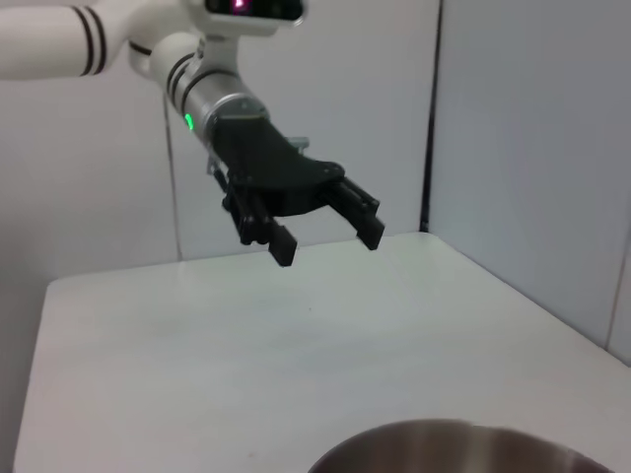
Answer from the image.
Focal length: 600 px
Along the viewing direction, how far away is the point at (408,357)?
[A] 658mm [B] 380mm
A

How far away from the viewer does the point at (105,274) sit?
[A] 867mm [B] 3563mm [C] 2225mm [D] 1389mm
A

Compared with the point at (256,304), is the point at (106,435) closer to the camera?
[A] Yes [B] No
A

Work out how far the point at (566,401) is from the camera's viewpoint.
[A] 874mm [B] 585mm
B

